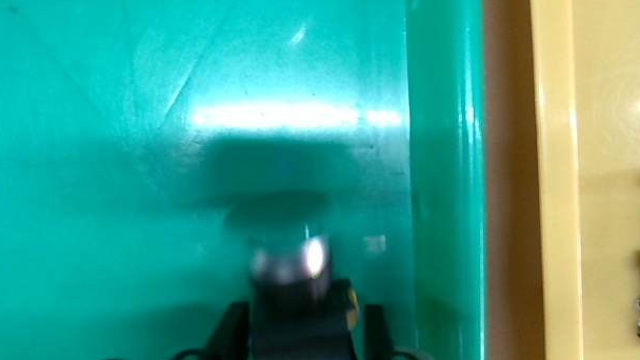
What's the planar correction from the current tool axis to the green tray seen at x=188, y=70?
left by 4.6 cm; up by 10.2 cm

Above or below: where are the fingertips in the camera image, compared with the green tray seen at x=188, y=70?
below

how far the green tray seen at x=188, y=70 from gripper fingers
about 11.2 cm

